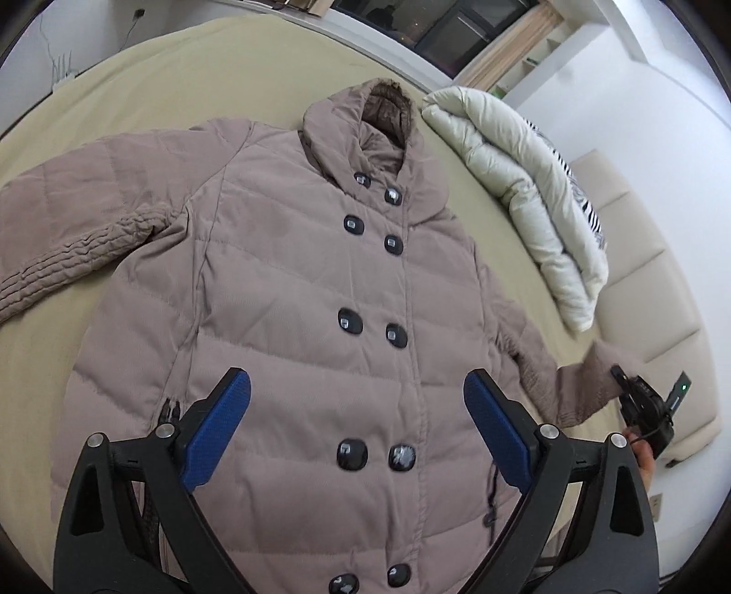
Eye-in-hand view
Operator: Please identify which of the coat @ column 293, row 293 and the folded white duvet @ column 526, row 183 is nearest the camera. Answer in JSON.
Robot: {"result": "coat"}
Operator: Is the point at column 368, row 392 further away from the camera than the point at column 546, row 373? Answer in JSON.
Robot: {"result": false}
Operator: The point at column 199, row 141 vs the point at column 413, row 159: is the first one nearer the camera? Answer in JSON.
Robot: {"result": true}
Operator: Where along the depth axis is the point at column 432, row 363, counting from the camera in m? Answer in JSON.
Robot: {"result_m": 0.293}
